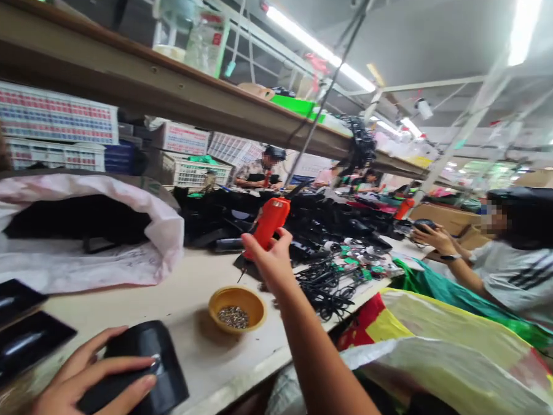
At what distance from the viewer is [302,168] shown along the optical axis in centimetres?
306.7

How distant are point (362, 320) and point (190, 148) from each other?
8.883 ft

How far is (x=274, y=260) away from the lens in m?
0.302

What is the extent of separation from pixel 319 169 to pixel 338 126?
2899mm

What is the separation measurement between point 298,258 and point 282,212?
386 mm

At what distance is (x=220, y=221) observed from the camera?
2.169ft

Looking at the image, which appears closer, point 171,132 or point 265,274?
point 265,274

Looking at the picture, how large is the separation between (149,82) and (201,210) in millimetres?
563

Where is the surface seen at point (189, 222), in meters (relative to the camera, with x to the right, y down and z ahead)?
(-0.300, 0.070, 0.631)

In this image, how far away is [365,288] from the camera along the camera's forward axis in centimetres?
61.6

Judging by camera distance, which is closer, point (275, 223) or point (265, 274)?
point (265, 274)

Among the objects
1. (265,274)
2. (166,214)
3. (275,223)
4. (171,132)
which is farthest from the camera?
(171,132)

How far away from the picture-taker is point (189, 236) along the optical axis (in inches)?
22.22

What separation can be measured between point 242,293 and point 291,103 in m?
0.606

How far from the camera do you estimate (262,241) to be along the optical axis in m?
0.369

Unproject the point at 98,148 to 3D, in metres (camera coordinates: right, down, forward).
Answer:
(-1.307, -0.573, 1.207)

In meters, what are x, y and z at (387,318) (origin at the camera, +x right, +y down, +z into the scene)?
(0.253, 0.345, 0.521)

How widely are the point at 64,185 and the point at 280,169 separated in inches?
67.89

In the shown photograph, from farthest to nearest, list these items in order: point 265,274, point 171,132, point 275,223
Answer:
point 171,132 > point 275,223 > point 265,274

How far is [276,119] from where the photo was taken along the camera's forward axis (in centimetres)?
40.1

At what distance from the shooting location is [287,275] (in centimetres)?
29.7

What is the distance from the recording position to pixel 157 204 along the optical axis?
0.390 m
